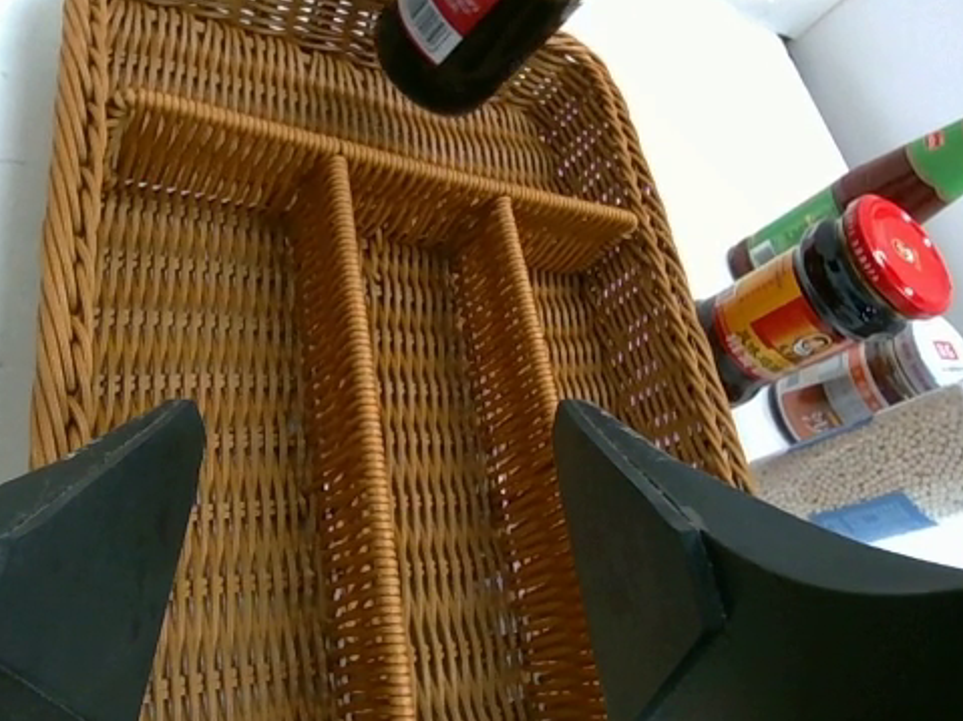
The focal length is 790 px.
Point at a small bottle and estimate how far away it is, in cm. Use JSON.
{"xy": [867, 274], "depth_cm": 35.8}
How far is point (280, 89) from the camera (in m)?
0.389
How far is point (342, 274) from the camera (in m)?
0.294
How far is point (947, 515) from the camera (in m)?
0.354
